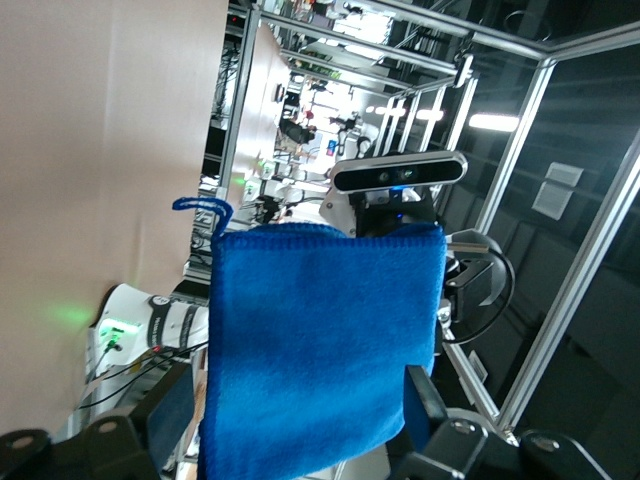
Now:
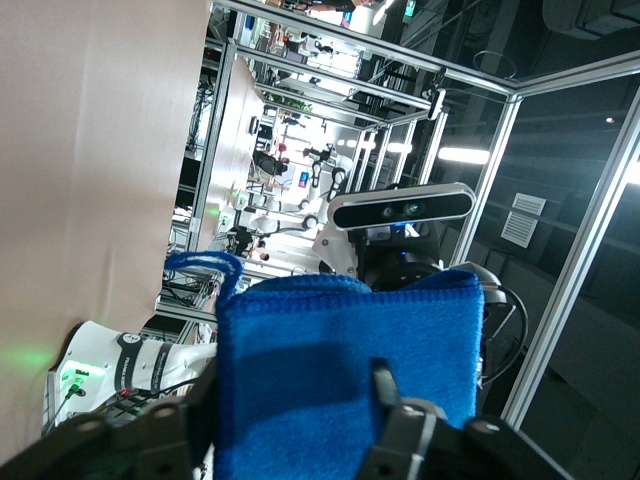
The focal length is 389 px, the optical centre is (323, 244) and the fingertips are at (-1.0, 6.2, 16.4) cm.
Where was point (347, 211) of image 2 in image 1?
[347, 175]
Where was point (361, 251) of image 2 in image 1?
[360, 213]
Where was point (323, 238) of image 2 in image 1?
[328, 201]
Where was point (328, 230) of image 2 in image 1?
[332, 194]
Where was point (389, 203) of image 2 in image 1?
[385, 168]
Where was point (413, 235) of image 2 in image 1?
[412, 200]
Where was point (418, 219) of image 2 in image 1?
[412, 184]
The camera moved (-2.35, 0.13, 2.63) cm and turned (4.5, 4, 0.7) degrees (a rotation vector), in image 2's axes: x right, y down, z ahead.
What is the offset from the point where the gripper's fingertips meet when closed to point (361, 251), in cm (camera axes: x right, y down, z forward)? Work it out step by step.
Same point in image 1: (360, 213)
Lens distortion: small
Corrected for the turn = (360, 213) rotated by (-4.5, -4, -0.7) degrees = (332, 243)
Parallax in x = 332 - 361 = -29 px
Pixels from centre = 332 - 323 = 9 px
Depth = (focal length * move right - pixels from centre * move ahead) / parallax = (389 * (-2.35) - 9 * 2.63) / (-29) = (-914.15 - 23.67) / (-29) = -937.82 / (-29) = 32.3 cm
Right of the camera = (x - centre x) * depth / focal length = (361 - 323) * 32.3 / 389 = 3.2 cm
Down from the camera = (y - centre y) * depth / focal length = (251 - 244) * 32.3 / 389 = 0.6 cm
Offset = (right, down, depth) - fingertips = (3.2, 0.6, 32.3) - (-1.0, 6.2, 16.4) = (4.2, -5.6, 15.9) cm
Is that point where the fingertips would close? no
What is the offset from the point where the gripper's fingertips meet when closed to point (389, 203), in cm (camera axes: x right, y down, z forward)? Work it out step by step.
Same point in image 1: (385, 168)
Lens distortion: small
Corrected for the turn = (385, 168) rotated by (-4.5, -4, -0.7) degrees = (356, 199)
Parallax in x = 356 - 389 = -33 px
Pixels from centre = 356 - 323 = 33 px
Depth = (focal length * move right - pixels from centre * move ahead) / parallax = (389 * (-2.35) - 33 * 2.63) / (-33) = (-914.15 - 86.79) / (-33) = -1000.94 / (-33) = 30.3 cm
Right of the camera = (x - centre x) * depth / focal length = (389 - 323) * 30.3 / 389 = 5.1 cm
Down from the camera = (y - centre y) * depth / focal length = (203 - 244) * 30.3 / 389 = -3.2 cm
Offset = (right, down, depth) - fingertips = (5.1, -3.2, 30.3) - (-1.0, 6.2, 16.4) = (6.1, -9.4, 13.9) cm
Is that point where the fingertips would close? no
